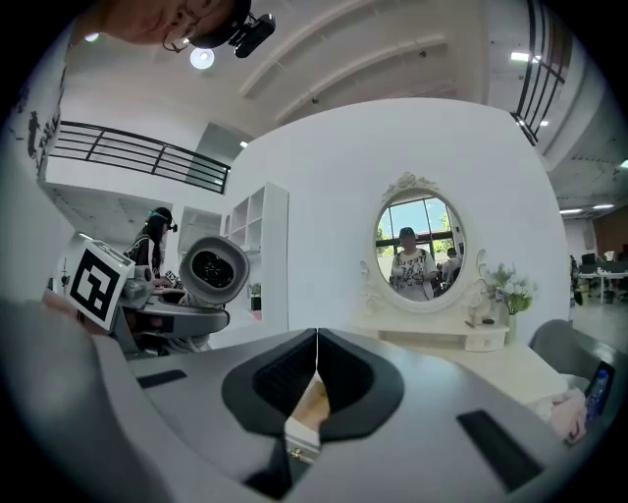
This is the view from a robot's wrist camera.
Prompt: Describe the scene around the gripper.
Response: The gripper is in a bright, high-ceilinged indoor space with white walls and black railings on an upper level. Ahead is a cream dressing table, and a person with long dark hair is off to the left. Part of another person's face shows at the top edge of the view.

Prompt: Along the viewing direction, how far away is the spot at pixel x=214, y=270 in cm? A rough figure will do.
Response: 13 cm

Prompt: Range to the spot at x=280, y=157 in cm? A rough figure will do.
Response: 154 cm

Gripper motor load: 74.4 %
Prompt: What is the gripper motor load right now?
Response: 74.4 %

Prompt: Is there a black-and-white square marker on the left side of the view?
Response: Yes, there is a black-and-white square marker on the left.

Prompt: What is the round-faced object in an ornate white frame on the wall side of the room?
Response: It is an oval mirror with a decorative white frame.

